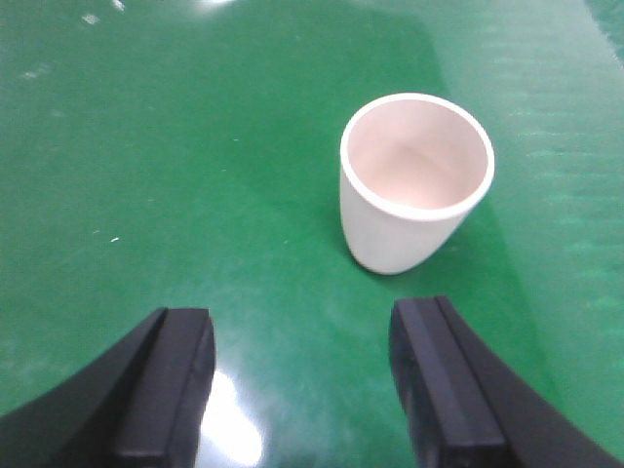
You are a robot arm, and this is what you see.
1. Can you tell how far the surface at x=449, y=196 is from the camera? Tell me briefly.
I'd estimate 28.9 cm.
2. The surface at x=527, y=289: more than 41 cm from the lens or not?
No.
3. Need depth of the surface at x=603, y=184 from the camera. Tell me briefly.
The depth is 36.1 cm.
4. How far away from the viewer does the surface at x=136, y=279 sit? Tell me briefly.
About 32.8 cm.
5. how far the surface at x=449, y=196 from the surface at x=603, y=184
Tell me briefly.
Roughly 15.4 cm.
